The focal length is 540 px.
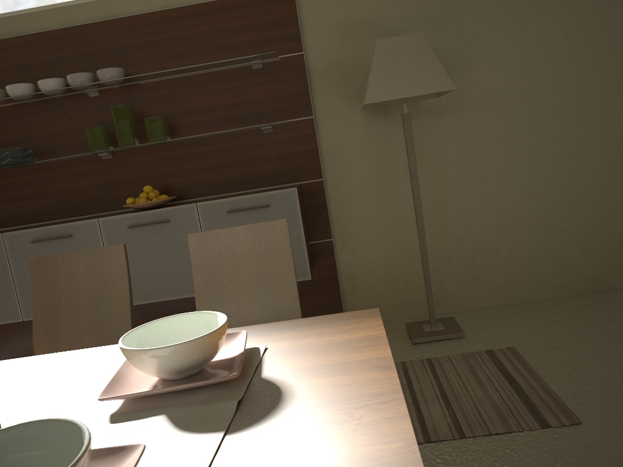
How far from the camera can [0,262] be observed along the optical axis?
336cm

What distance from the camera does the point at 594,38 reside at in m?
3.38

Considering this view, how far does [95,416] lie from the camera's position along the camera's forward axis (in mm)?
1031

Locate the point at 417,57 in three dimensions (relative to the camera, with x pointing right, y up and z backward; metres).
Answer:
(0.58, 0.97, -2.97)

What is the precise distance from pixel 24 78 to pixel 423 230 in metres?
2.75

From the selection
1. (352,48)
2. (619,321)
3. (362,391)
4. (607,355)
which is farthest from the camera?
(352,48)

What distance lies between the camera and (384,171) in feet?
11.7

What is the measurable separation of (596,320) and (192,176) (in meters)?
2.65

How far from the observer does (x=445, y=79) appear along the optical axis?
293 cm

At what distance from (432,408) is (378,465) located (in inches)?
71.8

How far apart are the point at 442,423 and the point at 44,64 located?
321 centimetres

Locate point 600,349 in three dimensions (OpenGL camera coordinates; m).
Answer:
(1.49, -0.60, -2.79)

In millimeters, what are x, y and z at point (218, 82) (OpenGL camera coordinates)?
(-600, 972, -3469)

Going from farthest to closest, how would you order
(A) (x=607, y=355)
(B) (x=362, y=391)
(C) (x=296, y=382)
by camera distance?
(A) (x=607, y=355)
(C) (x=296, y=382)
(B) (x=362, y=391)

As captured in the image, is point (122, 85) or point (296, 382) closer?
point (296, 382)

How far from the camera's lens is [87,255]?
74.8 inches

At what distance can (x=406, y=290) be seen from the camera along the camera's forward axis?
3.67 m

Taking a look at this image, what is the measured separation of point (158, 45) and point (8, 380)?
103 inches

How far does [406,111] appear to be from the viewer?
3179 mm

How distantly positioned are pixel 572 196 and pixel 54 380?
3283mm

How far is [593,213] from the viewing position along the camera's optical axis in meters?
3.54

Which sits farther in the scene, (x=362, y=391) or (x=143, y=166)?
(x=143, y=166)

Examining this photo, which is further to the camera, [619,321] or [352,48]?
[352,48]
